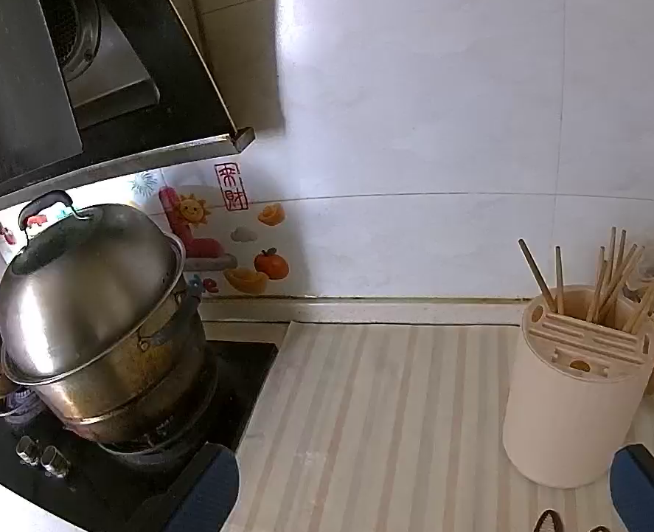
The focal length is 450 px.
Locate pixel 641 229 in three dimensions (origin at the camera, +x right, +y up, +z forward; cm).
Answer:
(43.6, 6.3, 52.5)

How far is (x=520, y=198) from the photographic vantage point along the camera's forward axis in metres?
0.56

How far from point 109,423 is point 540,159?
2.094ft

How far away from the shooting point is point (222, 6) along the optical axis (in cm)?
50.9

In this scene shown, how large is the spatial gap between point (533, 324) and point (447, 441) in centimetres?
22.4

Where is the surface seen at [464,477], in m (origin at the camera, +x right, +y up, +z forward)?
(0.161, -0.257, 0.490)

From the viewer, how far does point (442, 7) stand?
44.7 centimetres

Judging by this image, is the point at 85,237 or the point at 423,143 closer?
the point at 85,237

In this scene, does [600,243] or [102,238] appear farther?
[600,243]

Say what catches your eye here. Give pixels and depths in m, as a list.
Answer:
- steel pot (101, 323): 0.464 m
- cream utensil holder (576, 397): 0.347 m

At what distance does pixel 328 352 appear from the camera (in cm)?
71.9

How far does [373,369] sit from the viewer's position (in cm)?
66.9

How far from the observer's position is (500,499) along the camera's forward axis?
17.83 inches

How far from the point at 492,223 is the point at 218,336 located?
1.682 ft

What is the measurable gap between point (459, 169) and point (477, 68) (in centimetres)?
13.8

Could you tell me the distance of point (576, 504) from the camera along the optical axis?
1.364ft

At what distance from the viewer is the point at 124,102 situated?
529 millimetres
